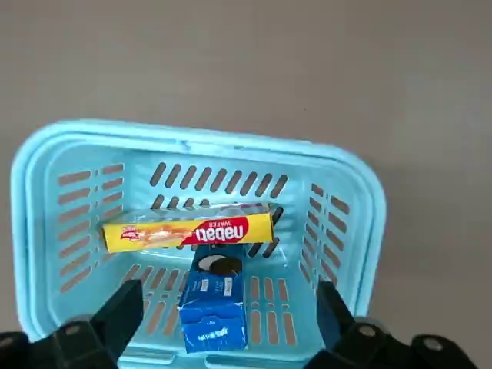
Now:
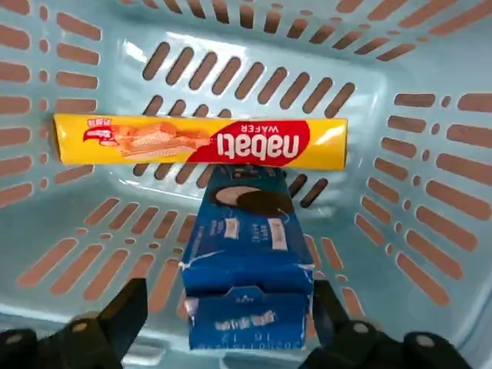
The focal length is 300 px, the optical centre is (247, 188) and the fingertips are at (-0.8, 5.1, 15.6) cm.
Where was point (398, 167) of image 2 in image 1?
[314, 232]
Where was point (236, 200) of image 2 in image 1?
[209, 266]
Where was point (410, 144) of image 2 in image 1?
[317, 219]
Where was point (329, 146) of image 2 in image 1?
[261, 229]
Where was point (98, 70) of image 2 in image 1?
[122, 187]
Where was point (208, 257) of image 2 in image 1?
[191, 303]
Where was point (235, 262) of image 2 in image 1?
[204, 304]
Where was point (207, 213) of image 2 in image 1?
[192, 276]
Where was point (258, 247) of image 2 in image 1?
[216, 295]
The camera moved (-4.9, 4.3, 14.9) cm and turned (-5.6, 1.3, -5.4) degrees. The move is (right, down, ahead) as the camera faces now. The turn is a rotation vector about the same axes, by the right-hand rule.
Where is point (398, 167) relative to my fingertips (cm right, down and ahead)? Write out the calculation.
Match in image 1: (314, 232)
Lens distortion: small
With the camera's turn undone = (314, 232) rotated by (5.6, -1.3, 5.4) degrees = (303, 208)
Parallax in x = 303 - 398 = -95 px
Pixels from centre = 303 - 247 = 56 px
Depth = (focal length * move right - pixels from centre * move ahead) / parallax = (300 * (-4.9) - 56 * 14.9) / (-95) = (-1470 - 834.4) / (-95) = -2304.4 / (-95) = 24.3 cm
Right of the camera = (x - centre x) * depth / focal length = (398 - 247) * 24.3 / 300 = 12.2 cm
Down from the camera = (y - centre y) * depth / focal length = (167 - 188) * 24.3 / 300 = -1.7 cm
From the fingertips = (right, down, depth) - fingertips = (12.2, -1.7, 24.3) - (-0.8, 5.1, 15.6) = (13.0, -6.8, 8.7) cm
Between the fingers? no
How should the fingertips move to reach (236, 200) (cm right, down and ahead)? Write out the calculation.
Match in image 1: (209, 266)
Lens distortion: small
With the camera's turn undone = (209, 266) rotated by (5.6, -1.3, 5.4) degrees = (197, 231)
Parallax in x = 197 - 236 = -39 px
Pixels from centre = 197 - 247 = -50 px
Depth = (focal length * move right - pixels from centre * move ahead) / parallax = (300 * (-4.9) - (-50) * 14.9) / (-39) = (-1470 - (-745)) / (-39) = -725 / (-39) = 18.6 cm
Right of the camera = (x - centre x) * depth / focal length = (236 - 247) * 18.6 / 300 = -0.7 cm
Down from the camera = (y - centre y) * depth / focal length = (200 - 188) * 18.6 / 300 = 0.7 cm
From the fingertips = (right, down, depth) - fingertips = (-0.7, 0.7, 18.6) - (-0.8, 5.1, 15.6) = (0.1, -4.4, 3.0) cm
Between the fingers? no
